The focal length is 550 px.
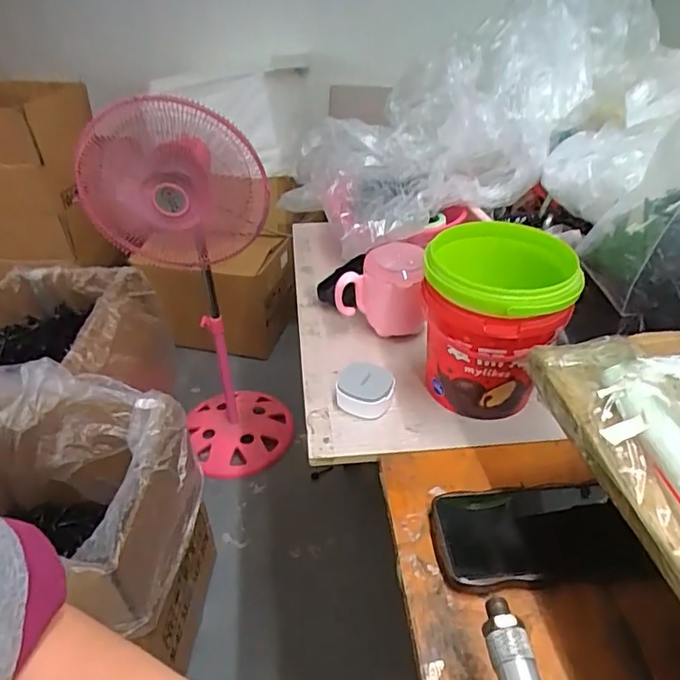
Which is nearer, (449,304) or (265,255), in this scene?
(449,304)

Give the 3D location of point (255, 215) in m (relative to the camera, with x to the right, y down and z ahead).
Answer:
(-0.168, -0.245, 1.086)

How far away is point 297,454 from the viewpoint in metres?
1.407

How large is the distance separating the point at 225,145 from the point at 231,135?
0.164ft

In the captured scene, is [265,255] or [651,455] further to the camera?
[265,255]

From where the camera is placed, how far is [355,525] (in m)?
1.259

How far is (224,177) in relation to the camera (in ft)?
3.915

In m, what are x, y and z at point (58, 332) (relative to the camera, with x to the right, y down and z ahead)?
(-0.670, -0.018, 1.311)

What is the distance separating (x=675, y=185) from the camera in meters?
0.524

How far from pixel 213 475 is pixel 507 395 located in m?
1.032

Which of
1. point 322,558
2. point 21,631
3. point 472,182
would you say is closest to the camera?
point 21,631

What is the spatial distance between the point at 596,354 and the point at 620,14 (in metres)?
0.588

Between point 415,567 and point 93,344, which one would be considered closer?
point 415,567

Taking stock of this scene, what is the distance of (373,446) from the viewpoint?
0.515m

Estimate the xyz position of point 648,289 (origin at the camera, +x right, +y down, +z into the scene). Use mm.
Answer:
(263, -43, 469)

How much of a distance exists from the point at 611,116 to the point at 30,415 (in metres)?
0.975

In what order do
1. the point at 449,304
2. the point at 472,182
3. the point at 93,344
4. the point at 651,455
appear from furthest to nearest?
the point at 93,344 → the point at 472,182 → the point at 449,304 → the point at 651,455

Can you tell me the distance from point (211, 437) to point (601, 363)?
47.38 inches

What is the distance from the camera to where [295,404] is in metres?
1.783

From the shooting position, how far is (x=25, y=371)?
93.3 centimetres

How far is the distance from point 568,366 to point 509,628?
0.177 meters

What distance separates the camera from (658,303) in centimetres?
47.5

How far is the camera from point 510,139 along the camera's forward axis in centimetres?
69.2
